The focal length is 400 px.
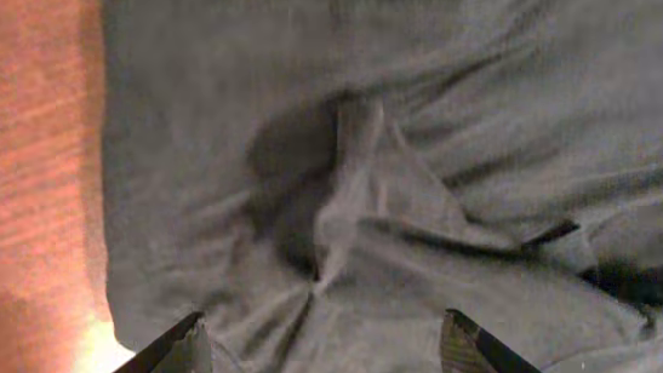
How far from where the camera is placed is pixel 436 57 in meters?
0.162

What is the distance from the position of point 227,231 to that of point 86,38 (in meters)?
0.092

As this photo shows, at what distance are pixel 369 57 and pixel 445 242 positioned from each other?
0.317 feet

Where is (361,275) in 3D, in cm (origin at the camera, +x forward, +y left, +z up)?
(19.4, -1.5, -4.4)

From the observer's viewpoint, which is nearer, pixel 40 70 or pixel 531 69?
pixel 40 70

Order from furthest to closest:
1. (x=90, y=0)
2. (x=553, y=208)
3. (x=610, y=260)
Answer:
1. (x=610, y=260)
2. (x=553, y=208)
3. (x=90, y=0)

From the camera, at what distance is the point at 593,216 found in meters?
0.202

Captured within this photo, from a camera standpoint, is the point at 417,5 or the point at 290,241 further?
the point at 290,241

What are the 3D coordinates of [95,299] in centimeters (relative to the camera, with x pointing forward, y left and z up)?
(17.8, 10.9, -5.2)

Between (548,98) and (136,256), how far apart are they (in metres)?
0.197

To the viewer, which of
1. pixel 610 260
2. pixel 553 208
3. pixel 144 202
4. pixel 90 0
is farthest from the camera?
pixel 610 260

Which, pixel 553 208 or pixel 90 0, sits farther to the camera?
pixel 553 208

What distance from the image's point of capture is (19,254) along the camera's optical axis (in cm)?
16.6

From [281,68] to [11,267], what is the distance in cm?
14.5

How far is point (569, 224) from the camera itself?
20.2cm

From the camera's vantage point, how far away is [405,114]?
0.555ft

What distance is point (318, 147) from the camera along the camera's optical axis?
0.553 ft

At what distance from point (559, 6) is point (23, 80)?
0.211m

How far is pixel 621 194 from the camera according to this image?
200 mm

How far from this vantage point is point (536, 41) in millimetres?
166

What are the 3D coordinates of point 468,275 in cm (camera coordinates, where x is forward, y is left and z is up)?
(20.3, -7.1, -4.6)

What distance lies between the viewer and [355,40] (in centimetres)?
15.5

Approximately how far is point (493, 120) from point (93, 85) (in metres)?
0.165
